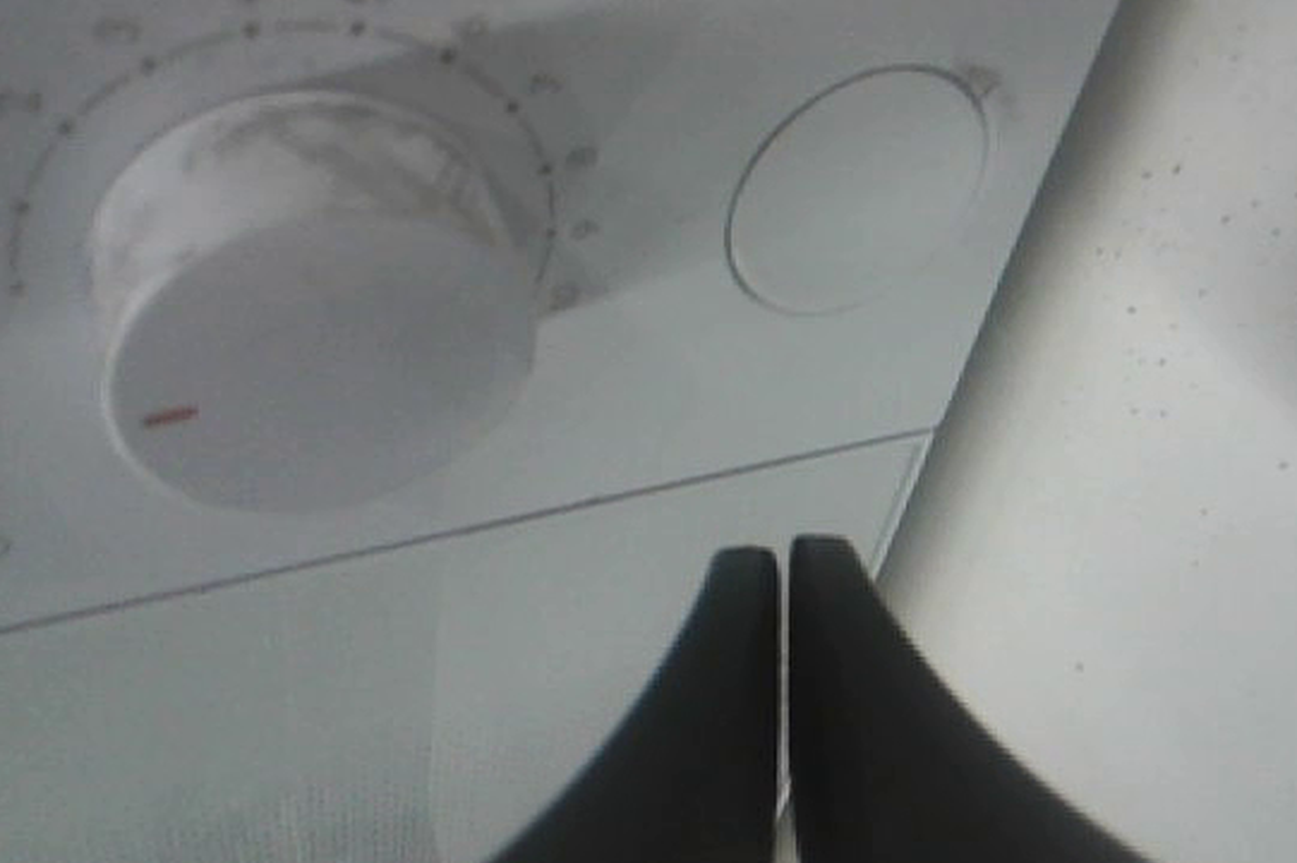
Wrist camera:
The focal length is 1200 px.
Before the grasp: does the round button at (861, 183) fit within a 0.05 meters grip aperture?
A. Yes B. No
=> A
